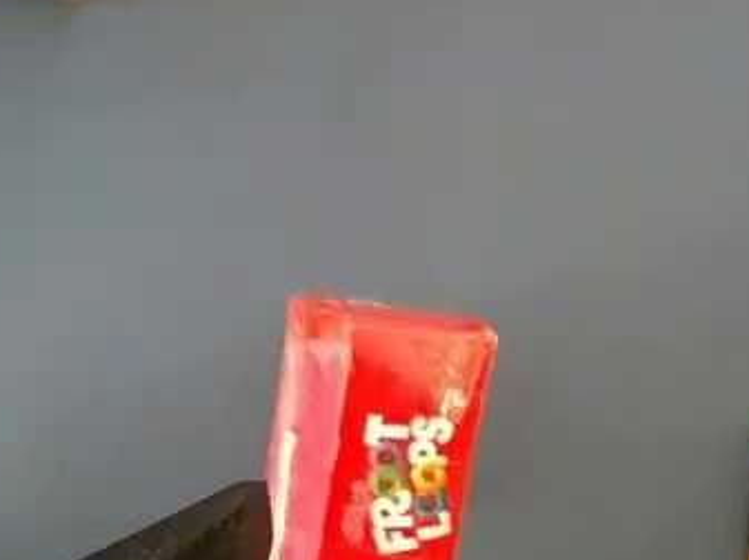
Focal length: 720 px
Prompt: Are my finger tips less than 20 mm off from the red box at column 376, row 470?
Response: no

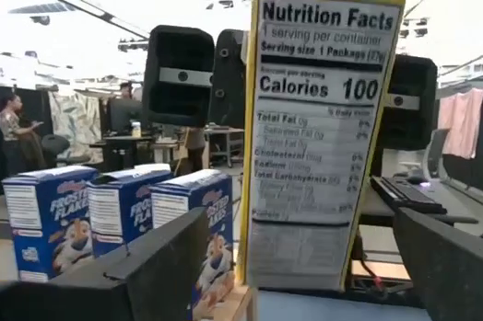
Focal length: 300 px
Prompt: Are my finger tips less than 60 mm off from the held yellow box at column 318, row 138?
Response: yes

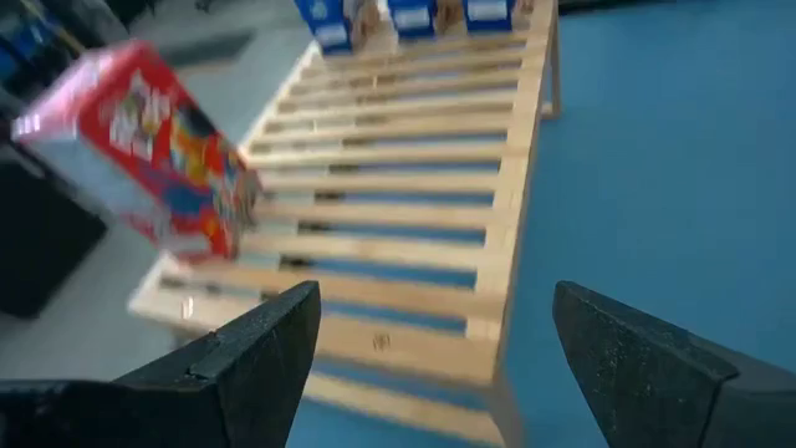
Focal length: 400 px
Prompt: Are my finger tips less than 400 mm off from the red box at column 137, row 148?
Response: yes

